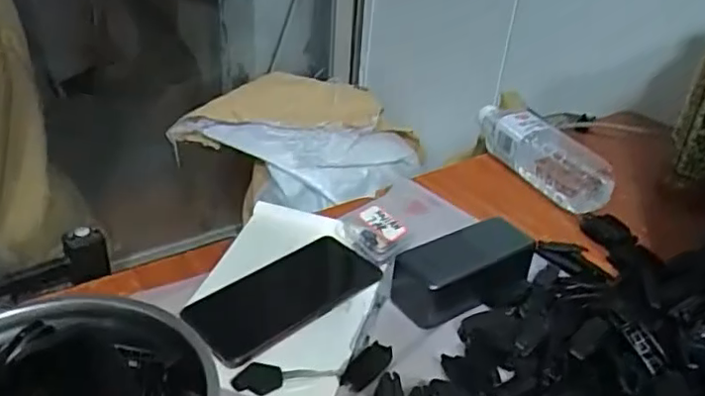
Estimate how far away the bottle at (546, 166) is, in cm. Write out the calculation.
Opposite edges: (479, 112), (610, 199)
True size ≈ 18.5 cm
Size in the image = √((610 − 479)² + (199 − 112)²) = 157 px
Focal length ≈ 620 px
Distance from the camera = focal length × true size / size in the image = 620 × 18.5 / 157 = 73.1 cm
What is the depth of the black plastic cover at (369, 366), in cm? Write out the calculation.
Opposite edges: (342, 385), (389, 346)
True size ≈ 4.8 cm
Size in the image = √((389 − 342)² + (385 − 346)²) = 61 px
Distance from the camera = focal length × true size / size in the image = 620 × 4.8 / 61 = 48.8 cm
